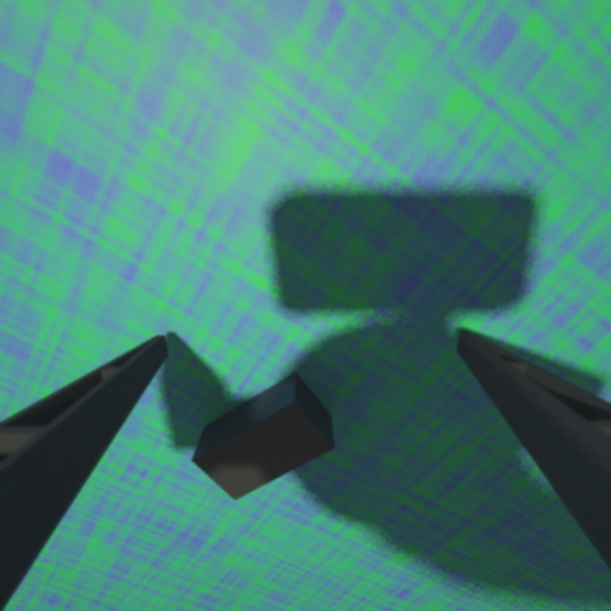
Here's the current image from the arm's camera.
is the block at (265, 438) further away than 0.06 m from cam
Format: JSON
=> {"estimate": true}
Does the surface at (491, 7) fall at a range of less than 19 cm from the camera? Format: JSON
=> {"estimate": true}
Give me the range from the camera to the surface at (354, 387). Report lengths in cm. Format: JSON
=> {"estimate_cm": 13.4}
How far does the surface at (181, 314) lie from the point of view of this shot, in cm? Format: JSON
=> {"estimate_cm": 12.2}
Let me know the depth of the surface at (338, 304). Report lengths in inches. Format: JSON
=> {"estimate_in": 4.7}
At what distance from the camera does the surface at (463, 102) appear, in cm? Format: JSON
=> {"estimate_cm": 9.7}
